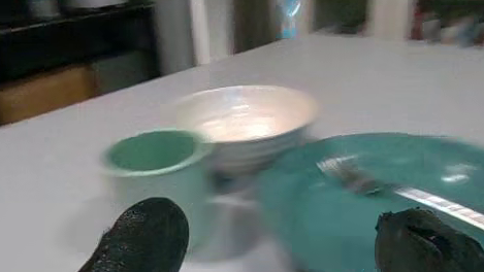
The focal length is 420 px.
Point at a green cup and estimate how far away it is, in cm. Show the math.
Location: (174, 175)
Edges: (112, 190), (211, 189)
Size in the image = sqrt((211 - 112)**2 + (190 - 189)**2) = 99 px
Real size ~ 7.4 cm
Depth = focal length * real size / size in the image = 420 * 7.4 / 99 = 31.4 cm
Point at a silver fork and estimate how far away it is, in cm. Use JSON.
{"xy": [340, 168], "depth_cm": 39.4}
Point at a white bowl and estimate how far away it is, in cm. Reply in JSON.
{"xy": [253, 122], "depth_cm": 48.3}
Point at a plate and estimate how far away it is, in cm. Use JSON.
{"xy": [321, 222], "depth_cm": 34.3}
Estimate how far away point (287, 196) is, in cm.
35.5
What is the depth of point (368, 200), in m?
0.365
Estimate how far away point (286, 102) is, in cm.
47.1
